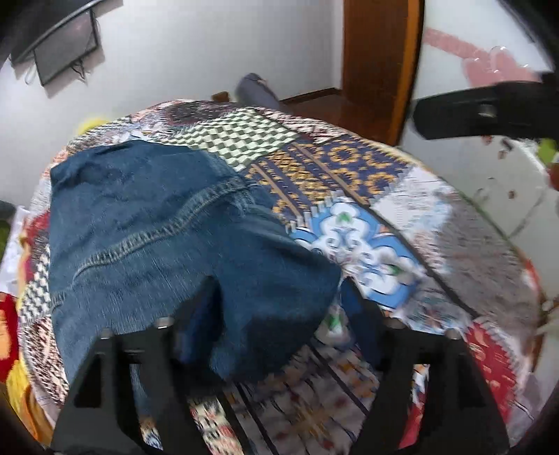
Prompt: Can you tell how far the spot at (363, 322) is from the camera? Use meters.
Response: about 0.078 metres

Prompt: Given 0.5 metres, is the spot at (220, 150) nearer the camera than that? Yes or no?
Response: yes

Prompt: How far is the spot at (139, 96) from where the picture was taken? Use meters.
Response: about 0.939 metres

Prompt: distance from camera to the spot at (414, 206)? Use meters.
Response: about 0.225 metres

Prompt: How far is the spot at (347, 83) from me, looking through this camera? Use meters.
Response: about 1.695 metres

